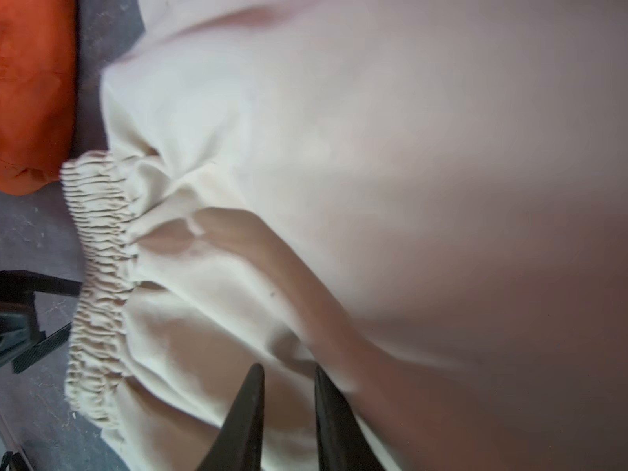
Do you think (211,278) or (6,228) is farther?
(6,228)

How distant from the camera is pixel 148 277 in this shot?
0.11 meters

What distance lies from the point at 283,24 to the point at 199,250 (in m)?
0.08

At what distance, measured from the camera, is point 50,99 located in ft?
0.63

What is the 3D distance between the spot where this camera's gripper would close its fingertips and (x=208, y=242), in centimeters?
5.5

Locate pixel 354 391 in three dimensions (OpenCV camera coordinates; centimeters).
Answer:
(1.2, 4.6, 8.6)

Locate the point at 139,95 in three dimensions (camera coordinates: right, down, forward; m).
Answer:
(-0.072, -0.054, 0.100)

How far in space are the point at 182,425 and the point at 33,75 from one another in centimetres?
28.7

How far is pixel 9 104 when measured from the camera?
211mm

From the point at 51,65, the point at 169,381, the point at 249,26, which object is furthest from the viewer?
the point at 51,65

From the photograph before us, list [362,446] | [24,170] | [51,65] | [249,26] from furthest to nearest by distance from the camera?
[24,170] > [51,65] > [249,26] > [362,446]

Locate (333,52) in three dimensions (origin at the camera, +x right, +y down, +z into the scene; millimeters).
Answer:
(5, -52, 79)

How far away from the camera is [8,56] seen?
221 mm

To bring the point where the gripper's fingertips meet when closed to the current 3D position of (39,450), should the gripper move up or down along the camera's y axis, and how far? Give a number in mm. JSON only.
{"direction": "down", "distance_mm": 214}

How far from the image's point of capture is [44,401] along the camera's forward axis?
0.959ft

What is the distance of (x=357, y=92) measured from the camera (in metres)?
0.08

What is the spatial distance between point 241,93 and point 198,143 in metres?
0.03

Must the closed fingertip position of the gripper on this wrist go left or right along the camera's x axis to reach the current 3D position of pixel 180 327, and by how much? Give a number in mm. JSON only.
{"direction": "left", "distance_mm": 47}

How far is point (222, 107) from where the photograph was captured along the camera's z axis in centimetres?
8.9

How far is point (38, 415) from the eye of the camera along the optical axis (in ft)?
1.01

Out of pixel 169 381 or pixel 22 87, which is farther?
pixel 22 87

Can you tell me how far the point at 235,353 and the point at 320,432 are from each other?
0.141ft

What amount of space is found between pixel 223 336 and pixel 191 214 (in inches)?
1.96

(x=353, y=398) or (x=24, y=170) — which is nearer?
(x=353, y=398)

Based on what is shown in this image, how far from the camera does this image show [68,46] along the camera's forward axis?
19.0 cm

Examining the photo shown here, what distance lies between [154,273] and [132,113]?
6.6cm

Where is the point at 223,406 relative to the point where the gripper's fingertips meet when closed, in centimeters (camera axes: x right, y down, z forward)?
(-2.4, 1.3, 0.5)
